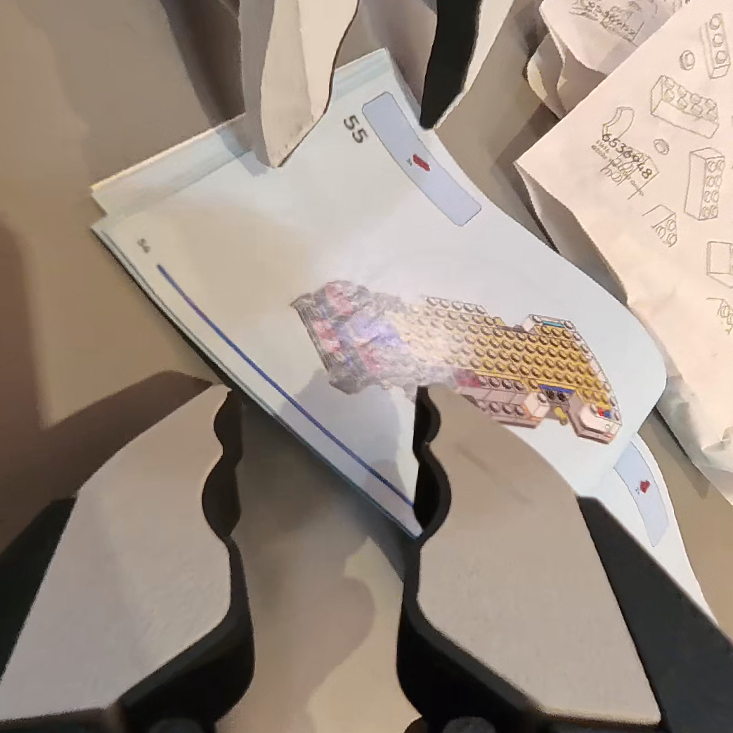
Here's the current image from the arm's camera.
How far would I have to move to get from pixel (435, 69) to pixel (261, 418) in a straight line? Use millimeters.
It comes to 133 millimetres.
Please report how much more distance separates the camera from pixel (435, 69) than from pixel (261, 418). Use millimeters.
By about 40 millimetres.
Now determine: pixel (467, 624) or pixel (693, 571), which is farther from the camera?
The farther one is pixel (693, 571).
From the camera's viewpoint, is pixel (719, 340) closer in than pixel (670, 10)? Reply YES or NO.
YES
Tell me the distance from the camera to pixel (367, 283). Use millimeters.
About 184 millimetres from the camera.
